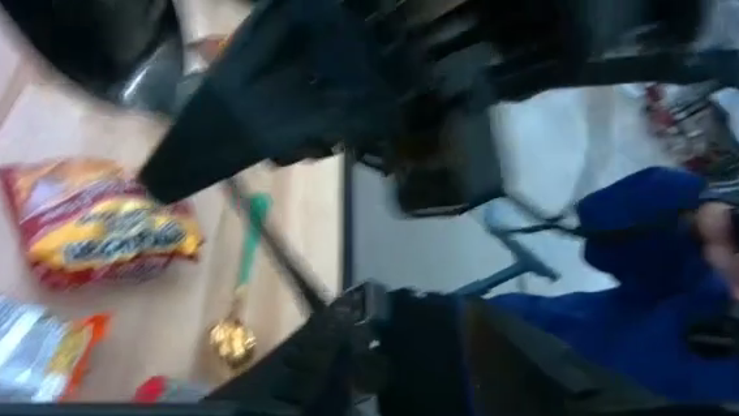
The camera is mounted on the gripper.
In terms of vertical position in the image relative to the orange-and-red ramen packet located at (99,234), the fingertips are further down.
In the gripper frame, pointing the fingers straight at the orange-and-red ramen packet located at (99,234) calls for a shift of 20.3 cm to the left and 4.4 cm down.
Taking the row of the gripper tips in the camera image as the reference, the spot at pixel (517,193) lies above it.
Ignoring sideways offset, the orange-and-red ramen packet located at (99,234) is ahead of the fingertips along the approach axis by 18.6 cm.
